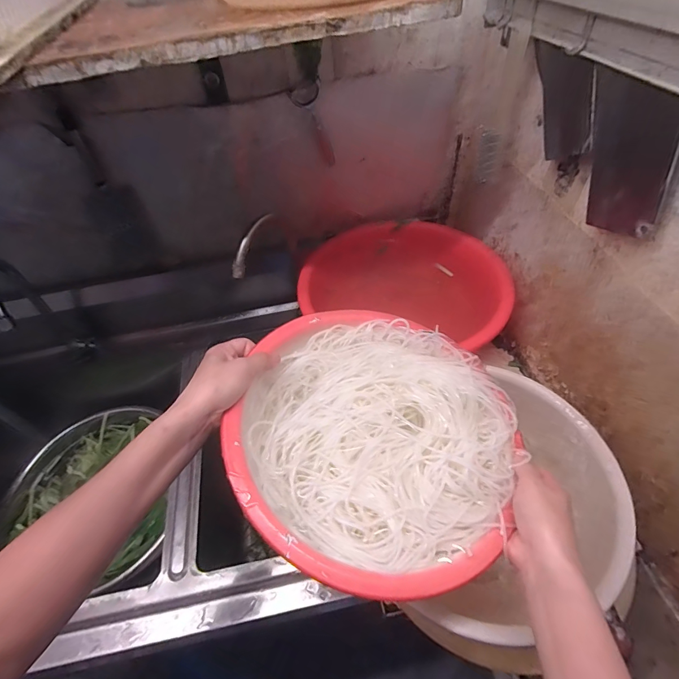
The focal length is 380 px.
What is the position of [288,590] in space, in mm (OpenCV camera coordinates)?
(-69, 340, 517)

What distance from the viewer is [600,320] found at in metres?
0.51

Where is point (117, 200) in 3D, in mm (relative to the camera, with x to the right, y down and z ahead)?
(-412, -258, 708)

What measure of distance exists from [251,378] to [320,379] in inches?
3.42

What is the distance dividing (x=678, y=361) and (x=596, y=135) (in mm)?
260

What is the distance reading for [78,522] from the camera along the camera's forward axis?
0.993 feet

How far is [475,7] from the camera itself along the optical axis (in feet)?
1.92

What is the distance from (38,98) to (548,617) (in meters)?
0.80

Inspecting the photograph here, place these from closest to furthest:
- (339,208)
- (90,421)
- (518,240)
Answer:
(518,240)
(339,208)
(90,421)

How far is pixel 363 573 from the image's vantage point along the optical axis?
1.011 ft

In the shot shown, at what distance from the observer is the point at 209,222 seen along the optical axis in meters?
0.75

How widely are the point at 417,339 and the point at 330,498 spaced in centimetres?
22.0

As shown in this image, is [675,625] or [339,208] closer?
[675,625]

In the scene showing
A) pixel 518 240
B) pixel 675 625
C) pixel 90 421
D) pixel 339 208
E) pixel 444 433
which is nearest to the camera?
pixel 444 433

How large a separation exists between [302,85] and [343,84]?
7.0 centimetres

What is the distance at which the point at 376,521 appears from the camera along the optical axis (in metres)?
0.35

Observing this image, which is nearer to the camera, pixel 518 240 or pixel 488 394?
pixel 488 394

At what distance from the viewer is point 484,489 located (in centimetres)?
37.1

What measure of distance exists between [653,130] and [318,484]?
0.46m

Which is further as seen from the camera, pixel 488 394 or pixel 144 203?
pixel 144 203

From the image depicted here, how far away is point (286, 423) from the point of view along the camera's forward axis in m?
0.41

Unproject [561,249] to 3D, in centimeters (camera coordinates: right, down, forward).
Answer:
(32.3, -13.1, 55.5)

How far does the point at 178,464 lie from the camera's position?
1.158 ft
